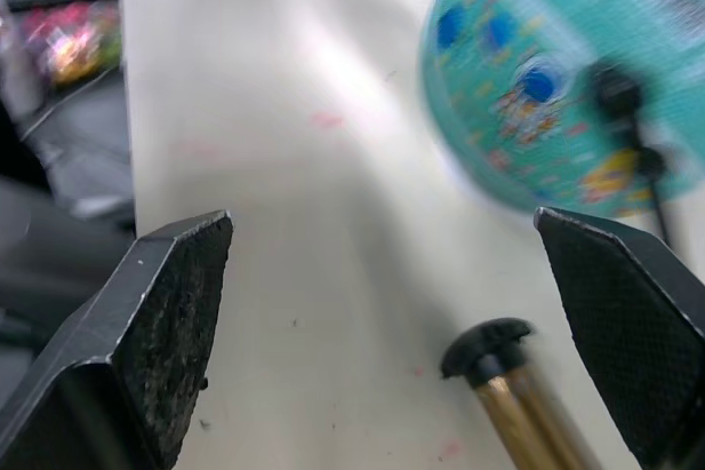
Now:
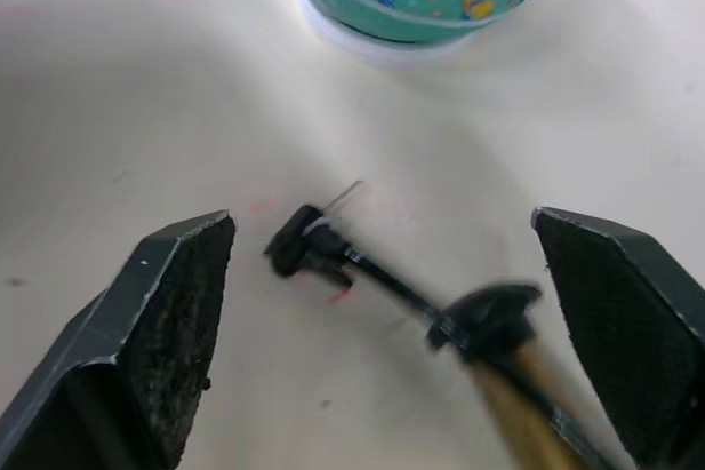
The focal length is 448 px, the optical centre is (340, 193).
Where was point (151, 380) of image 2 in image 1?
on the gripper
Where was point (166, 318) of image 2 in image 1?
on the gripper
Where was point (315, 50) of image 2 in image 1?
[460, 190]
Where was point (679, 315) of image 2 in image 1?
on the gripper
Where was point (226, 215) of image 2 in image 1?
on the gripper
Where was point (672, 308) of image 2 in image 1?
on the gripper
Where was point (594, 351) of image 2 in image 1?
on the gripper
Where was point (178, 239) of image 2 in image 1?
on the gripper
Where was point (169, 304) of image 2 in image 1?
on the gripper
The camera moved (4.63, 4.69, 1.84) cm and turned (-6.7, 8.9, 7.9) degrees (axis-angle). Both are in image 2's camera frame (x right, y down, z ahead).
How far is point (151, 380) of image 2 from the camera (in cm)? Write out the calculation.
Same point in image 1: it moves with the camera, so can't triangulate
Depth: about 6.2 cm
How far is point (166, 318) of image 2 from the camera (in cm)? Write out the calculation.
Same point in image 1: it moves with the camera, so can't triangulate
Depth: about 6.6 cm
